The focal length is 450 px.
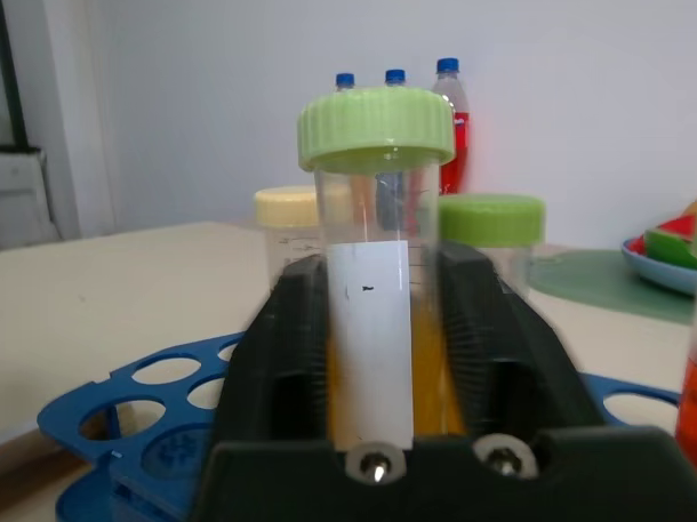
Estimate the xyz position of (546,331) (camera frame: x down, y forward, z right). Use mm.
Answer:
(12, 80, 35)

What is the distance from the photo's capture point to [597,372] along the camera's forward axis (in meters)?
0.268

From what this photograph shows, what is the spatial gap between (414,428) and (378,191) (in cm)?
5.1

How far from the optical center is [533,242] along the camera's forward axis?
12.4cm

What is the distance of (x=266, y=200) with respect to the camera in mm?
163

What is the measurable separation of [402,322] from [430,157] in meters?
0.035

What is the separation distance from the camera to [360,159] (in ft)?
0.289

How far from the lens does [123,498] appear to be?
12.9cm

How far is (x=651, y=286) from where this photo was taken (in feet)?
1.398

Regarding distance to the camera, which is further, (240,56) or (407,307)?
(240,56)

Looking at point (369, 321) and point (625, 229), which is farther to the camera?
point (625, 229)

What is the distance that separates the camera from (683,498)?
0.158 feet

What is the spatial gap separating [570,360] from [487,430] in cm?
1.9

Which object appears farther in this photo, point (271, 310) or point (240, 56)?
point (240, 56)

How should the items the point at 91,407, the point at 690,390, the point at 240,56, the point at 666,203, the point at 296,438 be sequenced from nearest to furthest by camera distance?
the point at 296,438, the point at 690,390, the point at 91,407, the point at 666,203, the point at 240,56

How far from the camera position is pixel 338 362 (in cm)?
9.6

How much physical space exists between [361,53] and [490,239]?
69.0cm

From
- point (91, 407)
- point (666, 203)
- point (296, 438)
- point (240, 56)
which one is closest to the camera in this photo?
point (296, 438)

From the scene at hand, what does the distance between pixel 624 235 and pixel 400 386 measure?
553mm

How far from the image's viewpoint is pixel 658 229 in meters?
0.431

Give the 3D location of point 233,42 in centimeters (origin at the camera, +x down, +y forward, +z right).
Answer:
(-45.2, 92.4, -23.8)

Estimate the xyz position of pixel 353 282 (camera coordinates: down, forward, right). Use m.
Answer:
(0.004, 0.093, 0.001)
